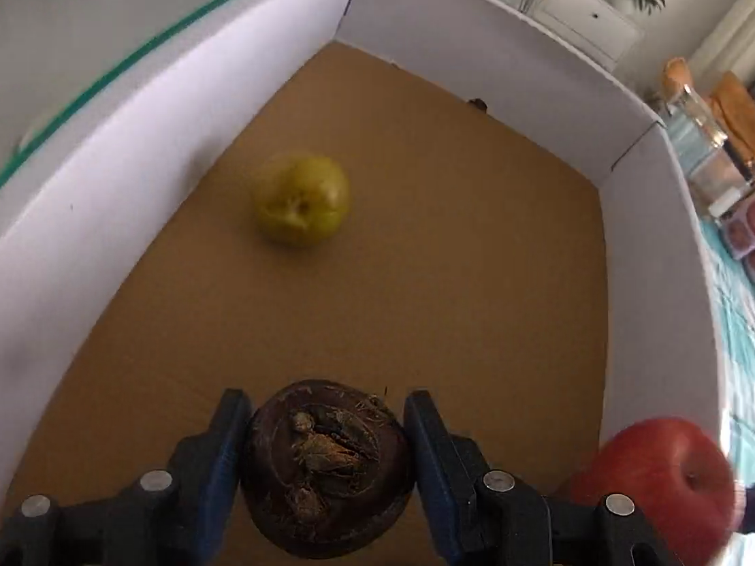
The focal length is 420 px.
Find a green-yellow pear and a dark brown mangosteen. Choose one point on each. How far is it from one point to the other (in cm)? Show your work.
Green-yellow pear: pixel (301, 199), depth ≈ 18.7 cm
Dark brown mangosteen: pixel (327, 468), depth ≈ 8.9 cm
Offset in the image plane ≈ 8.2 cm
Depth offset = 18.7 − 8.9 = 9.8 cm
Total distance = √(offset in the image plane² + depth offset²) = √(8.2² + 9.8²) = 12.8 cm
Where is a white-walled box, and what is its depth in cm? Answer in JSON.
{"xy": [126, 223], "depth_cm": 15.7}
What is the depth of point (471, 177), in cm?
27.9
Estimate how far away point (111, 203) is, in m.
0.138
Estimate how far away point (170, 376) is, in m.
0.172
